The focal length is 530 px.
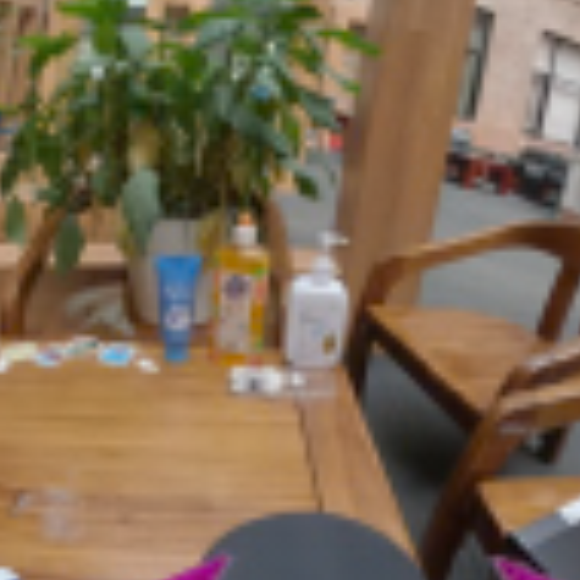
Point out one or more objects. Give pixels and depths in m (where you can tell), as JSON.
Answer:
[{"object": "leafy plant", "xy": [198, 88]}, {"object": "wooden table", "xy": [106, 473], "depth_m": 0.538}]

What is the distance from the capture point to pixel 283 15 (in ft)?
3.392

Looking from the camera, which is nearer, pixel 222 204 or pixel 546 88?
pixel 222 204

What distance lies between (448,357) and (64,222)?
940mm

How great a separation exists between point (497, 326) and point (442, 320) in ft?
0.589

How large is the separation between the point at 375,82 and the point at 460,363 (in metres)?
1.002

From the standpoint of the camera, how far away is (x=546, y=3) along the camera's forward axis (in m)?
6.438

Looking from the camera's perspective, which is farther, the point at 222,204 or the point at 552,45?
the point at 552,45

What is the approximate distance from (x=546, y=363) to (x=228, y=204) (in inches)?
29.34

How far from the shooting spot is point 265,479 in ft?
1.836

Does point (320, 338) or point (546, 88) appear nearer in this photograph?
point (320, 338)

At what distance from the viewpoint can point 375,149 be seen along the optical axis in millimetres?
1772

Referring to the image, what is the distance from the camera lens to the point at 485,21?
6631 mm

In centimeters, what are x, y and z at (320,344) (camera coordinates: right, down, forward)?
(4.4, 8.0, 78.4)

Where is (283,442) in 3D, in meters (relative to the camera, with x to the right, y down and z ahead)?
(-0.010, 0.182, 0.626)

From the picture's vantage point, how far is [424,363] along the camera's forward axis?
1.217m

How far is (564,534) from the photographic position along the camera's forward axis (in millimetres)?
674

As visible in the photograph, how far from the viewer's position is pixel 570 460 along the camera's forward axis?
154.2 cm
